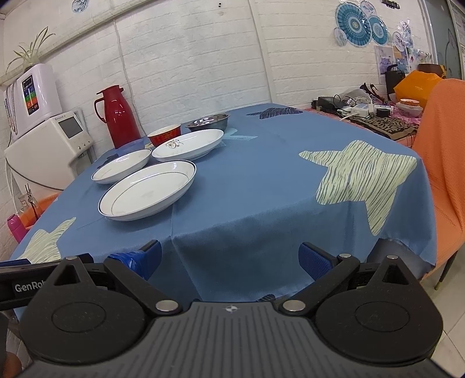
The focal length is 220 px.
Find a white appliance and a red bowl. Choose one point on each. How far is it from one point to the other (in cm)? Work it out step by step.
White appliance: at (51, 155), depth ~ 70.7 cm
Red bowl: at (163, 134), depth ~ 58.4 cm
Gap across the image ~ 61.3 cm
Depth gap = 70.7 - 58.4 = 12.3 cm
Straight-line distance = sqrt(gap across the image**2 + depth gap**2) = sqrt(61.3**2 + 12.3**2) = 62.5 cm
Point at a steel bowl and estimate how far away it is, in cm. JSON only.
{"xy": [220, 121], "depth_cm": 59.7}
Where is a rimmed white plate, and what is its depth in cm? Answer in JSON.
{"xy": [155, 187], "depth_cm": 37.2}
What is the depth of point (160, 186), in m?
0.37
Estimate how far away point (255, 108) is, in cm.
92.7
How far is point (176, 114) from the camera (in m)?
1.00
